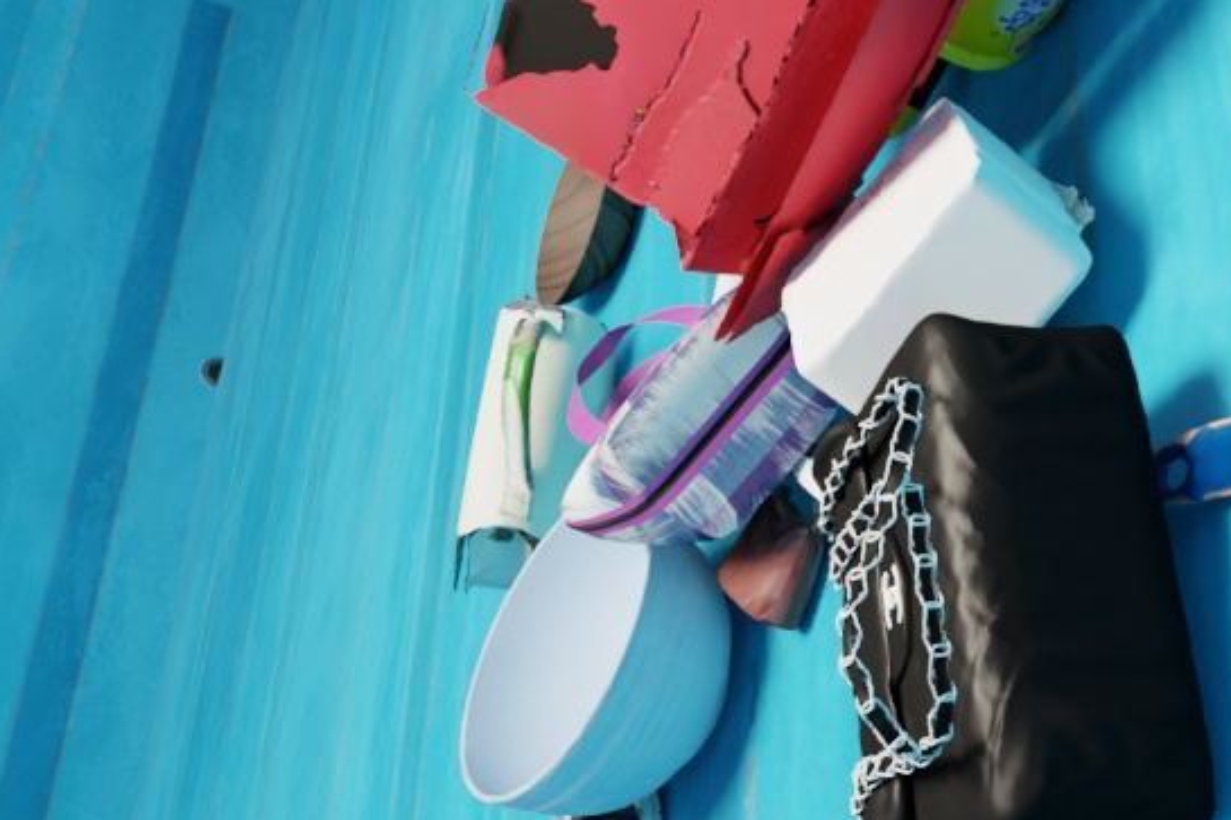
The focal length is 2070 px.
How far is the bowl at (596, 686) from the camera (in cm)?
91.0
